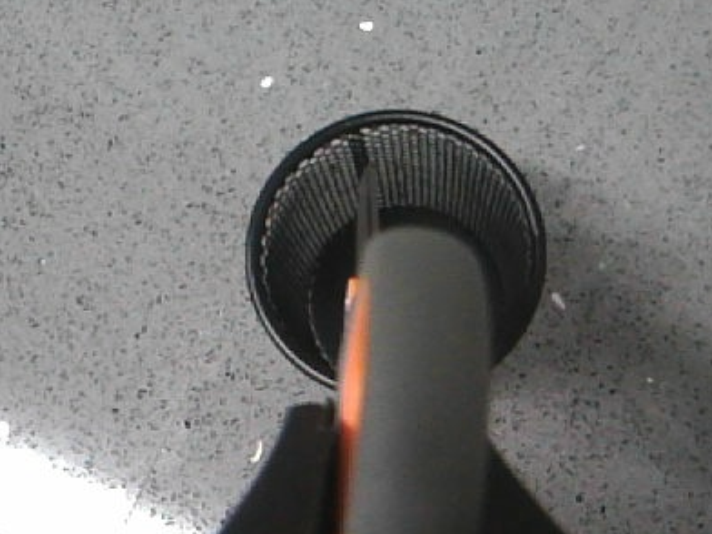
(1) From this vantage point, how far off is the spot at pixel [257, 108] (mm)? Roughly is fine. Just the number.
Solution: 381
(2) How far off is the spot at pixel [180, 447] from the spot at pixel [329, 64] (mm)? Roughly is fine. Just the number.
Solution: 171
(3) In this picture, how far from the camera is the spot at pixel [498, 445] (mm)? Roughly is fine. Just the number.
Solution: 342
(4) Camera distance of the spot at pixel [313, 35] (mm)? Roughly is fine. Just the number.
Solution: 388
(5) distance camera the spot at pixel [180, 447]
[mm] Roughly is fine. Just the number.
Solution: 351
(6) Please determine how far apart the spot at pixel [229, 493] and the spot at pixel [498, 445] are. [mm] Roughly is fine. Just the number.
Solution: 104
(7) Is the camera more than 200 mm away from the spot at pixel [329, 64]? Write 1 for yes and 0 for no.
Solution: 1
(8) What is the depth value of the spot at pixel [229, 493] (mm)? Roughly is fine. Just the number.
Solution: 346
